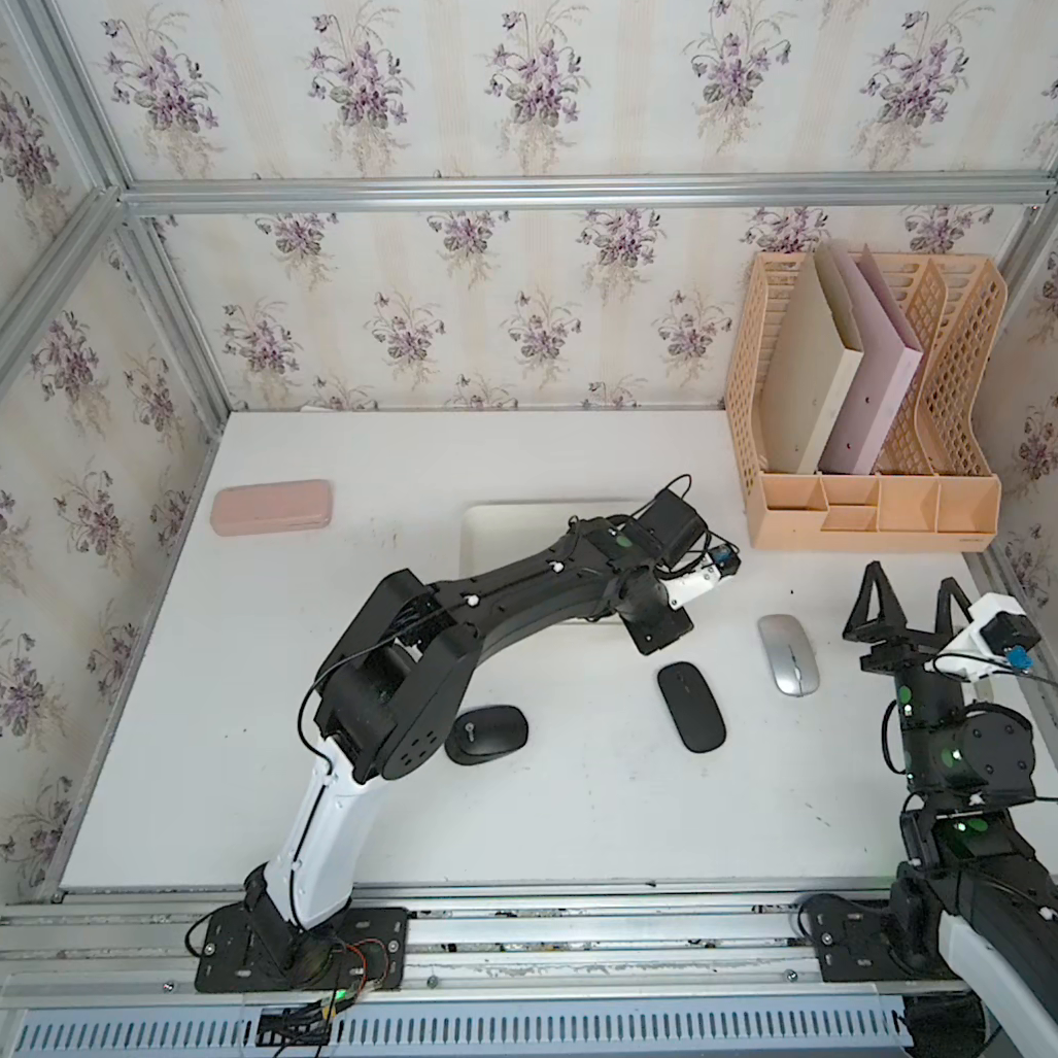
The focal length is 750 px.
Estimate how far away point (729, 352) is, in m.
1.20
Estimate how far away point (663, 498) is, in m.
0.76
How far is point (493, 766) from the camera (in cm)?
86.0
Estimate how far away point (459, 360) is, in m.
1.20
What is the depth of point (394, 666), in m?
0.56
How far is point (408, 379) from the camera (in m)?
1.22
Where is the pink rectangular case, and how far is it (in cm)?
(307, 506), 109.0 cm
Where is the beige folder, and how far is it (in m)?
(812, 347), 1.025 m
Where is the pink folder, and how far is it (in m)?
(891, 352), 0.896 m
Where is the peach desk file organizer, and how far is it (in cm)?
(933, 485), 102.4 cm
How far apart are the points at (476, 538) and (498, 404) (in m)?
0.32
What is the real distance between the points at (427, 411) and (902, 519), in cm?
75.0
